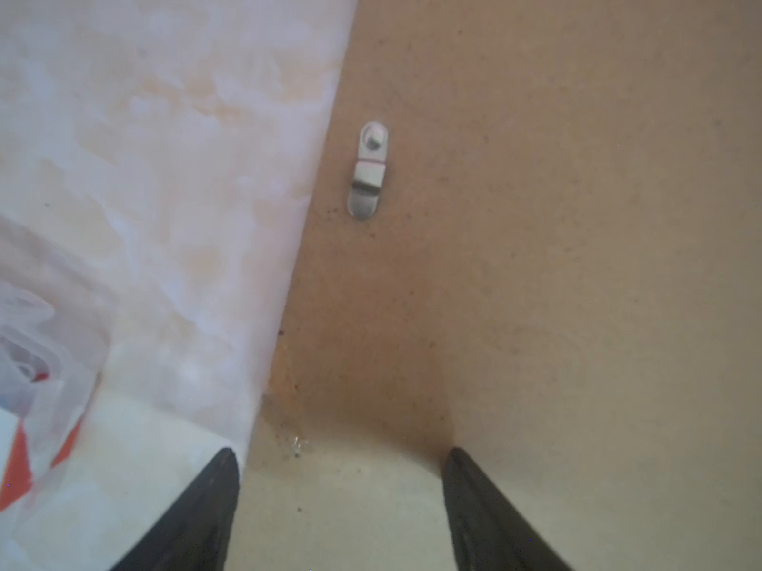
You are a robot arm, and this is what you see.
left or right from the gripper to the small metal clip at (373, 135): Right.
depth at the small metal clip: 8.3 centimetres.
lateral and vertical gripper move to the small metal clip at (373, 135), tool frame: 1.0 centimetres to the right, 8.3 centimetres up.
